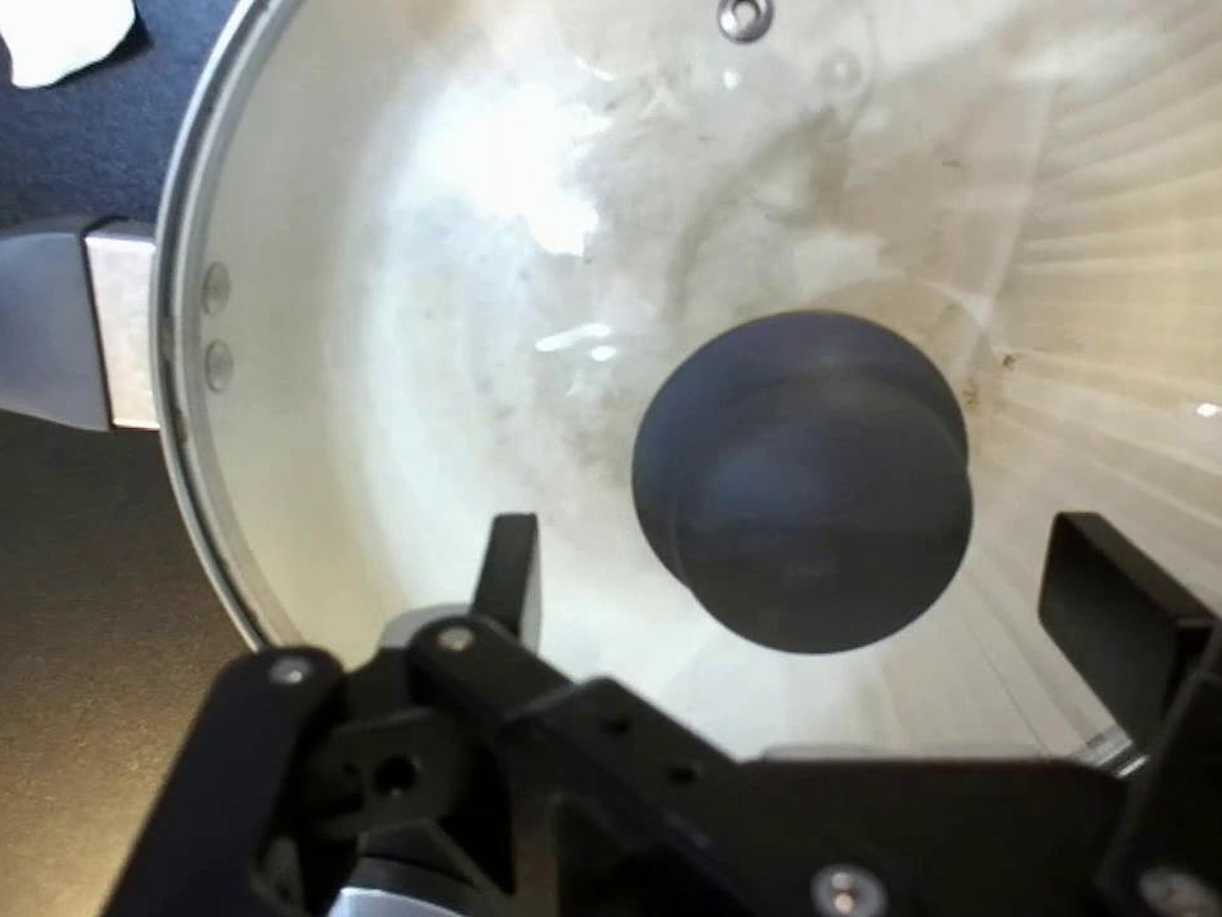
Give me the range from the camera to the dark round knob.
A: 8 cm
B: 16 cm
B
narrower than 3 cm, the dark round knob?
A: No
B: Yes
A
